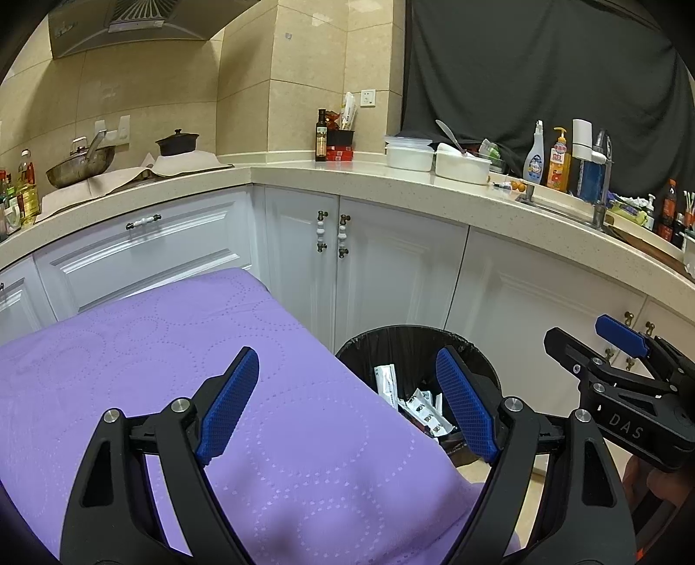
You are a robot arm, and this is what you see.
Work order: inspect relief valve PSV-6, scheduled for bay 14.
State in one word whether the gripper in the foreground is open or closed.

Open

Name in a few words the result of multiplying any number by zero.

It is always zero.

What's the camera depth reading for the white packets near (417, 400) in centimeters?

47.9cm

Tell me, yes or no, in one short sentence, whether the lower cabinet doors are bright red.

No, the lower cabinet doors are white.

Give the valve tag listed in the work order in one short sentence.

The valve tag is PSV-6.

Identify the one closer to the camera: the purple cloth near (182, 356) or point (478, 164).

the purple cloth near (182, 356)

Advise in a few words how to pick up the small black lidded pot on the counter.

Grip the body and keep it level.

